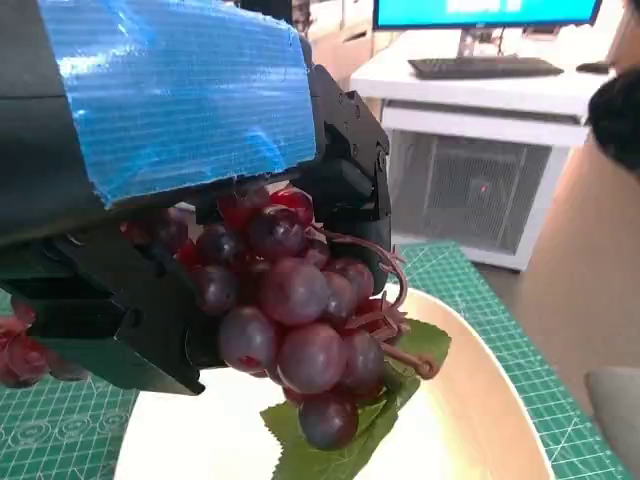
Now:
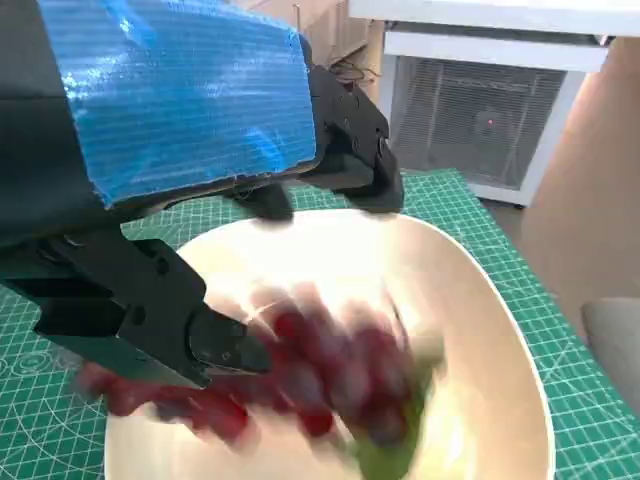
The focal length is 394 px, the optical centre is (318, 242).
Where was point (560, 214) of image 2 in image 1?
[556, 279]
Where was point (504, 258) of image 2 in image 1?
[504, 329]
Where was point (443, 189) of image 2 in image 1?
[442, 259]
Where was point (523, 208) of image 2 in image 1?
[519, 272]
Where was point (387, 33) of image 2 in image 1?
[384, 110]
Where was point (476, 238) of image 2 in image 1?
[476, 309]
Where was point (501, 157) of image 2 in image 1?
[495, 223]
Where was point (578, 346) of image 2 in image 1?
[583, 422]
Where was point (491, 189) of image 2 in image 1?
[488, 254]
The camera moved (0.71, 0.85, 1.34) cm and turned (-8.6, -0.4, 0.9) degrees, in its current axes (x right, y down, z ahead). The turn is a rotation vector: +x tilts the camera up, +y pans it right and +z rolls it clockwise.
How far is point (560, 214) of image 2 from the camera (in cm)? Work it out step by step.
Match in image 1: (556, 279)
Lens distortion: small
With the camera's turn undone = (556, 279) rotated by (8.6, 0.4, -0.9) degrees = (559, 216)
Shift in y = 216 − 214 = 2 px, too small to triangulate
Estimated depth ≈ 140.2 cm
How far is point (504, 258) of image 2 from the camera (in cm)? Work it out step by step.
Match in image 1: (504, 329)
Lens distortion: small
With the camera's turn undone = (504, 329) rotated by (8.6, 0.4, -0.9) degrees = (504, 266)
Shift in y = 266 − 258 = 8 px, too small to triangulate
Estimated depth ≈ 35.4 cm
